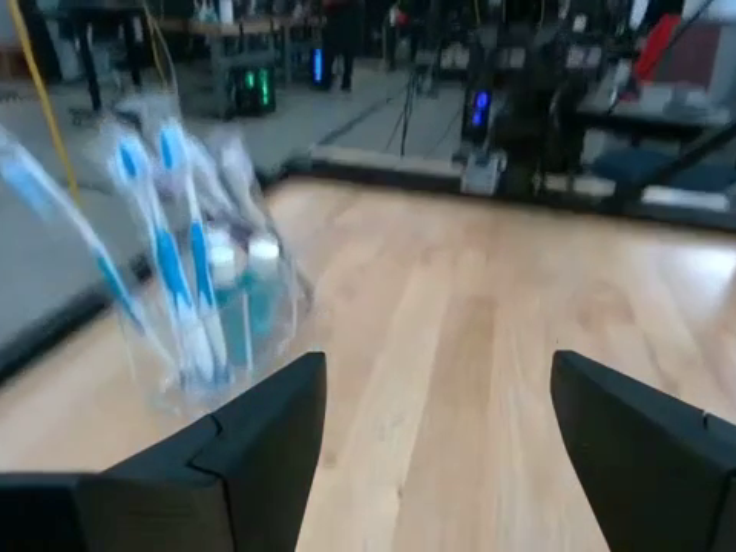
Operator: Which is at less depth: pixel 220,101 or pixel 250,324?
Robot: Pixel 250,324
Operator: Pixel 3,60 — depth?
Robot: Approximately 185.9 inches
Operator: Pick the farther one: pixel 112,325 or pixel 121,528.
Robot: Pixel 112,325
